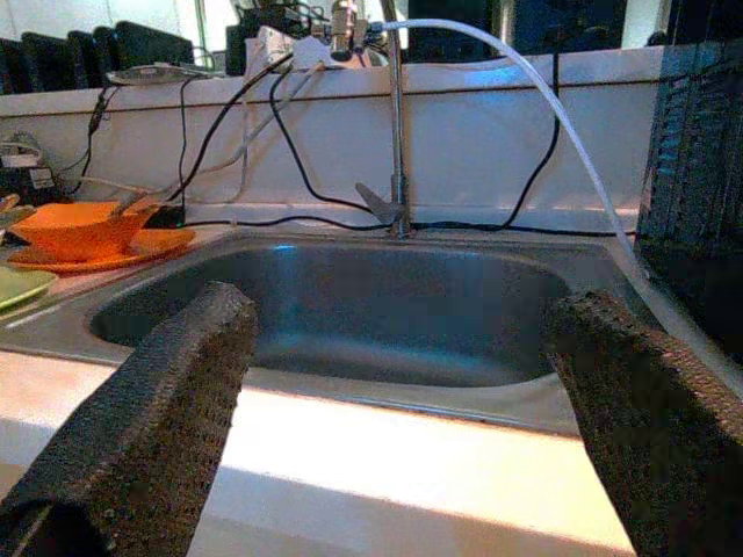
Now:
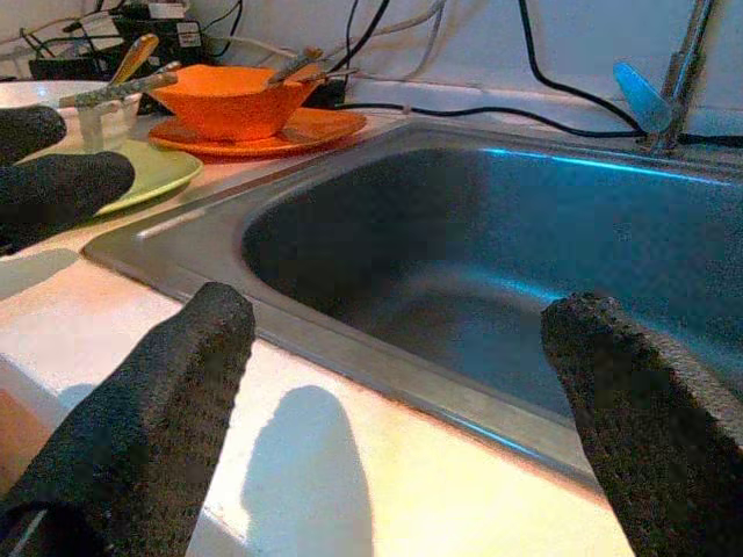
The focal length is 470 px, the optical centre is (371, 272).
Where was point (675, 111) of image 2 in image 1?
[396, 210]
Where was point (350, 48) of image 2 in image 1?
[182, 182]
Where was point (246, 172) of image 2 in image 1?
[96, 279]
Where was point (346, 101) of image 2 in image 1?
[186, 221]
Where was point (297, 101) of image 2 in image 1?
[137, 225]
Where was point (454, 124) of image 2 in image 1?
[266, 231]
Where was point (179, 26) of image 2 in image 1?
[32, 172]
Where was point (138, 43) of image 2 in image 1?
[4, 200]
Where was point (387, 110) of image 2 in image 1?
[218, 225]
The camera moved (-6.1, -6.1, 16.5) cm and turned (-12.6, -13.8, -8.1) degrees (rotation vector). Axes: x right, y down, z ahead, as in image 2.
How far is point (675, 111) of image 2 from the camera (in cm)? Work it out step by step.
In image 1: (396, 210)
Lens distortion: small
Without the rotation = (396, 210) rotated by (12.6, 13.8, 8.1) degrees = (536, 107)
Parallax in x = 536 - 675 = -139 px
Pixels from centre = 536 - 371 = 165 px
Depth = (focal length * move right - pixels from centre * move ahead) / parallax = (470 * (-6.1) - 165 * 16.5) / (-139) = (-2867 - 2722.5) / (-139) = -5589.5 / (-139) = 40.2 cm
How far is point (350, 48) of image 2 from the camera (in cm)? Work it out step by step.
In image 1: (182, 182)
Lens distortion: small
Without the rotation = (182, 182) rotated by (12.6, 13.8, 8.1) degrees = (317, 59)
Parallax in x = 317 - 350 = -33 px
Pixels from centre = 317 - 371 = -54 px
Depth = (focal length * move right - pixels from centre * move ahead) / parallax = (470 * (-6.1) - (-54) * 16.5) / (-33) = (-2867 - (-891)) / (-33) = -1976 / (-33) = 59.9 cm
